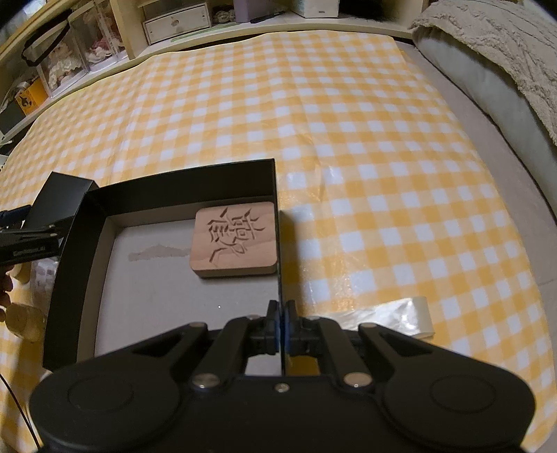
1. Would you say the spot at (246,28) sits under 18 cm away from the camera?
A) No
B) Yes
A
2. Hey, which is nearer the camera, the black open tray @ (181,185) or the spot at (172,150)?
A) the spot at (172,150)
B) the black open tray @ (181,185)
B
3. Estimate the extra distance from the camera to the spot at (481,91) compared with the spot at (64,283).
A) 53.0 cm
B) 110.7 cm
C) 12.1 cm
D) 25.3 cm
C
4. Is the separation between the spot at (75,346) and the camera under 30 cm?
A) No
B) Yes
B
5. From the camera, how far is the carved wooden block @ (235,239)?
A) 15.4 cm
B) 30.6 cm
C) 10.9 cm
D) 21.7 cm
D
6. Determine the additional camera distance of the spot at (164,325) over the spot at (270,334).
A) 24.3 cm
B) 7.6 cm
C) 11.2 cm
D) 16.5 cm
C
